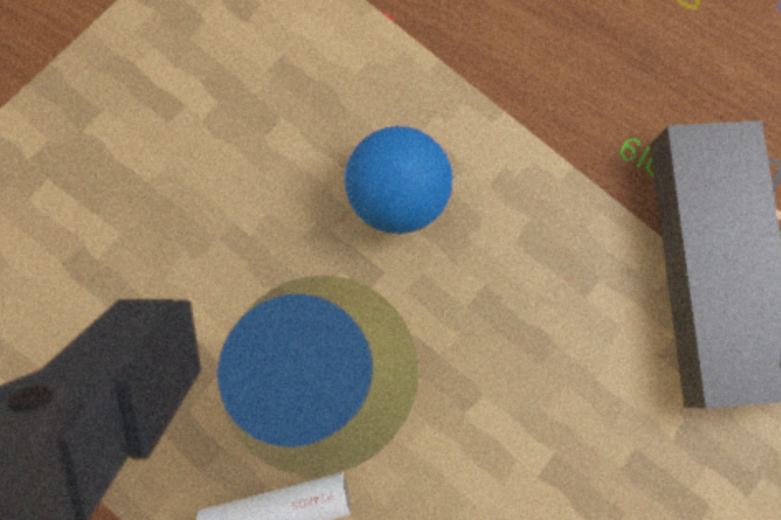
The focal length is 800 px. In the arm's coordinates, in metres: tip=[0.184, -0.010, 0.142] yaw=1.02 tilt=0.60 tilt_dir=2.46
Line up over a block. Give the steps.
Block: at (722, 263)
Going straight down, the gripper lands at: (446, 366)
Offset right in the image ≈ 0.100 m
Offset up in the image ≈ 0.037 m
Image right, in the arm's axes = (cos(yaw), sin(yaw)) = (cos(1.02), sin(1.02)) = (0.523, 0.852)
Image up, in the arm's axes = (-sin(yaw), cos(yaw)) = (-0.852, 0.523)
Move = offset right · image right + offset up · image up = 0.100 · (0.523, 0.852) + 0.037 · (-0.852, 0.523) = (0.021, 0.105) m
New position = tip + move = (0.184, -0.010) + (0.021, 0.105) = (0.205, 0.095) m
Length of the move = √(0.021² + 0.105²) = 0.107 m
Lined up already (within 0.02 m)? 0.107 ≥ 0.02, so no
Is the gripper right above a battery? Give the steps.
Battery: at (273, 512)
Going straight down, the gripper lands at: (446, 366)
Offset right in the image ≈ -0.058 m
Offset up in the image ≈ -0.049 m
Image right, in the arm's axes = (cos(yaw), sin(yaw)) = (cos(1.02), sin(1.02)) = (0.523, 0.852)
Image up, in the arm's axes = (-sin(yaw), cos(yaw)) = (-0.852, 0.523)
Move = offset right · image right + offset up · image up = -0.058 · (0.523, 0.852) + (-0.049) · (-0.852, 0.523) = (0.011, -0.075) m
New position = tip + move = (0.184, -0.010) + (0.011, -0.075) = (0.195, -0.085) m
Length of the move = √(0.011² + (-0.075)²) = 0.076 m
Lined up (within 0.02 m)? 0.076 ≥ 0.02, so no
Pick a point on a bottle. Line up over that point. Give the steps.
Bottle: at (317, 375)
Going straight down, the gripper lands at: (446, 366)
Offset right in the image ≈ -0.030 m
Offset up in the image ≈ -0.006 m
Image right, in the arm's axes = (cos(yaw), sin(yaw)) = (cos(1.02), sin(1.02)) = (0.523, 0.852)
Image up, in the arm's axes = (-sin(yaw), cos(yaw)) = (-0.852, 0.523)
Move = offset right · image right + offset up · image up = -0.030 · (0.523, 0.852) + (-0.006) · (-0.852, 0.523) = (-0.011, -0.029) m
New position = tip + move = (0.184, -0.010) + (-0.011, -0.029) = (0.173, -0.039) m
Length of the move = √((-0.011)² + (-0.029)²) = 0.031 m
Lined up already (within 0.02 m)? 0.031 ≥ 0.02, so no
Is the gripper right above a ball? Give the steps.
Ball: at (398, 180)
Going straight down, the gripper lands at: (446, 366)
Offset right in the image ≈ -0.018 m
Offset up in the image ≈ 0.062 m
Image right, in the arm's axes = (cos(yaw), sin(yaw)) = (cos(1.02), sin(1.02)) = (0.523, 0.852)
Image up, in the arm's axes = (-sin(yaw), cos(yaw)) = (-0.852, 0.523)
Move = offset right · image right + offset up · image up = -0.018 · (0.523, 0.852) + 0.062 · (-0.852, 0.523) = (-0.062, 0.017) m
New position = tip + move = (0.184, -0.010) + (-0.062, 0.017) = (0.122, 0.007) m
Length of the move = √((-0.062)² + 0.017²) = 0.064 m
Lined up (within 0.02 m)? 0.064 ≥ 0.02, so no
